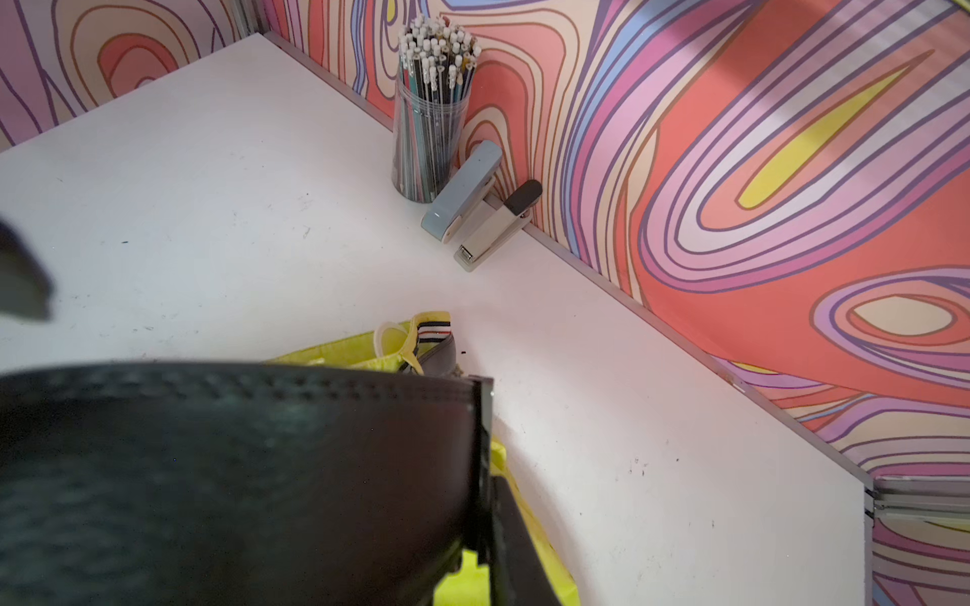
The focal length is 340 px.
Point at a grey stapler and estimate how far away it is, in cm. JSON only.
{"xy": [473, 180], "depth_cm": 46.1}
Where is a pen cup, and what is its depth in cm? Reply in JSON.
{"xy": [429, 122], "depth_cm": 38.7}
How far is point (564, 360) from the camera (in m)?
0.457
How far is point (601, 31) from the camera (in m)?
0.349
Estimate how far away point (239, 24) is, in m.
0.557
